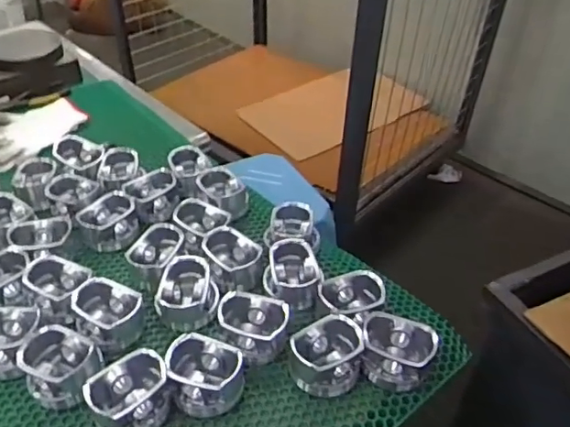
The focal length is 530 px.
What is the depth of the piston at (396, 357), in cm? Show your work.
Edge pixels: (400, 316), (400, 392)
Real size ≈ 8.3 cm
Apparent size = 392 - 316 = 76 px
Depth = focal length * real size / apparent size = 530 * 8.3 / 76 = 57.9 cm
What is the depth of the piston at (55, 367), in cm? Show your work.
Edge pixels: (86, 337), (42, 406)
Real size ≈ 8.6 cm
Apparent size = sqrt((86 - 42)^2 + (406 - 337)^2) = 82 px
Depth = focal length * real size / apparent size = 530 * 8.6 / 82 = 55.6 cm
